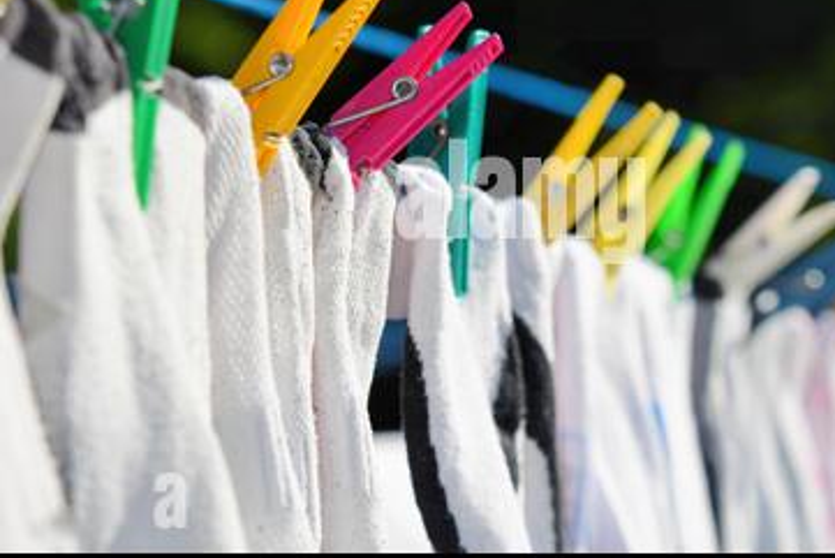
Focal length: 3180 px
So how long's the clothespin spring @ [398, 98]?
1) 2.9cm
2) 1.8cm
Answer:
1
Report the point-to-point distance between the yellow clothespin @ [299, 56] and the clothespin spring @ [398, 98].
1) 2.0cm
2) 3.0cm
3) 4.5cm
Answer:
3
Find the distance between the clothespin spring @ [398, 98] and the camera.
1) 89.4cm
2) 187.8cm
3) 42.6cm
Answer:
1
